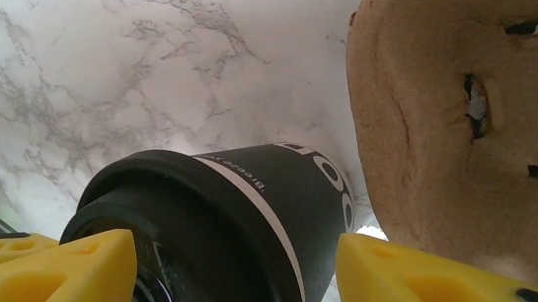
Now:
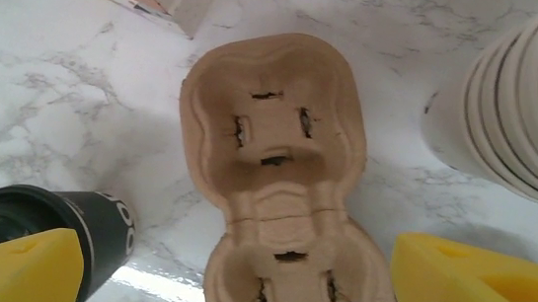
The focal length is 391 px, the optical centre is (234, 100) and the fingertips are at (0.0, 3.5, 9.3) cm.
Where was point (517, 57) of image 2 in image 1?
out of view
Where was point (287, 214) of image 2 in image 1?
out of view
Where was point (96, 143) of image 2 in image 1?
[224, 113]
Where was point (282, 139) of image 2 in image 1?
out of view
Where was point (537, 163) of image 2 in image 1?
out of view
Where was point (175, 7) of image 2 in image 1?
out of view
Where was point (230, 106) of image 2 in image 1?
[454, 55]
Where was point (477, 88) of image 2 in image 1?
out of view
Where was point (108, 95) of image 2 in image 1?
[233, 41]
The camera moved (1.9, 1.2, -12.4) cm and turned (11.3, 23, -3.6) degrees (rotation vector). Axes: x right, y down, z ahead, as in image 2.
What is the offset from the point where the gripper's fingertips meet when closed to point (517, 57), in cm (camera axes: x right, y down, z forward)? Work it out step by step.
In image 1: out of view, so can't triangulate
Estimated depth ≈ 14.6 cm
Right of the camera = (x - centre x) · depth / focal length = (517 - 234) · 14.6 / 391 = 10.6 cm
Down from the camera = (y - centre y) · depth / focal length = (57 - 100) · 14.6 / 391 = -1.6 cm
From the fingertips = (right, down, depth) - fingertips = (10.6, -1.6, 14.6) - (0.0, 3.5, 9.3) = (10.6, -5.1, 5.3) cm
Between the fingers? no
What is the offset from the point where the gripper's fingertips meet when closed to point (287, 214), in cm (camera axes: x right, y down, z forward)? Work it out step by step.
In image 1: out of view, so can't triangulate
Estimated depth ≈ 22.3 cm
Right of the camera = (x - centre x) · depth / focal length = (287 - 234) · 22.3 / 391 = 3.0 cm
Down from the camera = (y - centre y) · depth / focal length = (214 - 100) · 22.3 / 391 = 6.5 cm
From the fingertips = (right, down, depth) - fingertips = (3.0, 6.5, 22.3) - (0.0, 3.5, 9.3) = (3.0, 3.0, 13.0) cm
Between the fingers? no
